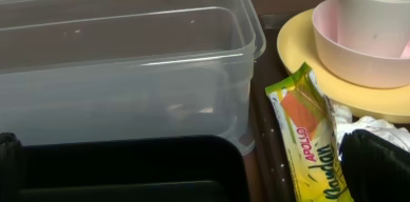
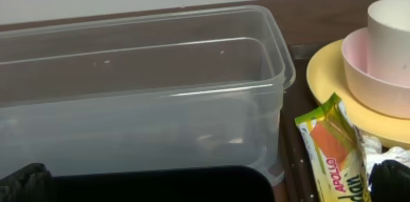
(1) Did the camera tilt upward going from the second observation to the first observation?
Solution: no
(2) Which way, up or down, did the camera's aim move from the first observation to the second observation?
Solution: up
